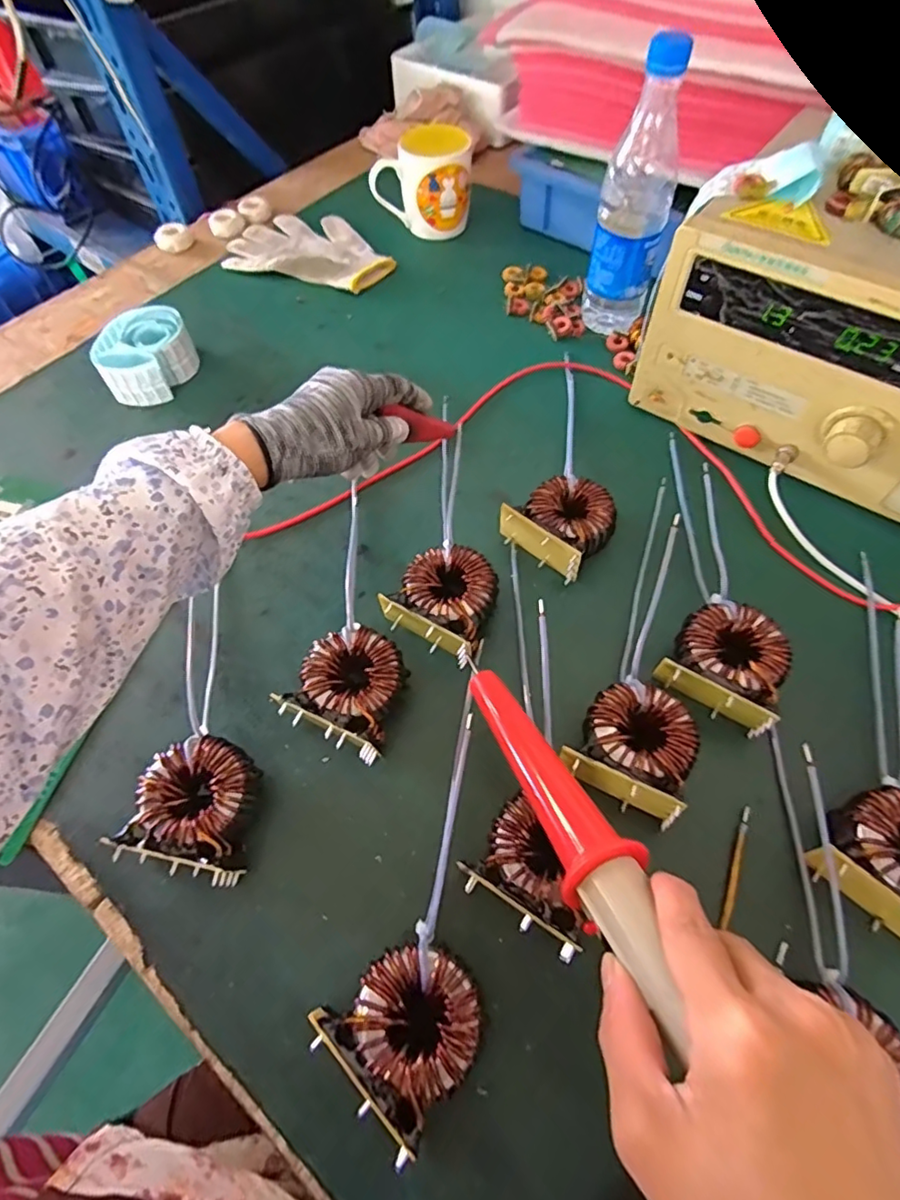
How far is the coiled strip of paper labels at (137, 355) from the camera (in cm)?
58.4
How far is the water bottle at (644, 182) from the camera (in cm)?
53.4
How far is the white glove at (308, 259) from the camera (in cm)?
71.0
